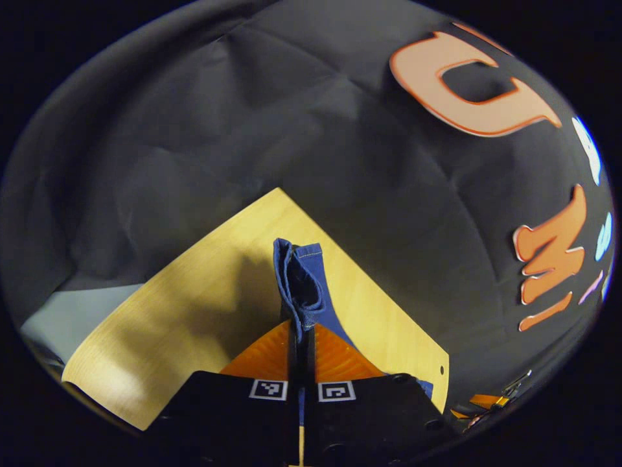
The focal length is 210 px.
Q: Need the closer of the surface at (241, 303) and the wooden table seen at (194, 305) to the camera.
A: the wooden table seen at (194, 305)
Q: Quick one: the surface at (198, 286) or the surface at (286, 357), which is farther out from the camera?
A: the surface at (198, 286)
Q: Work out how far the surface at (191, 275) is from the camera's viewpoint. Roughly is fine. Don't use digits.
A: twenty-eight centimetres
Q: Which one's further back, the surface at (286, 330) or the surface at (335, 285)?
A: the surface at (335, 285)
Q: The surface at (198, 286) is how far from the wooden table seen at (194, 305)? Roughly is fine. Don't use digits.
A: four centimetres
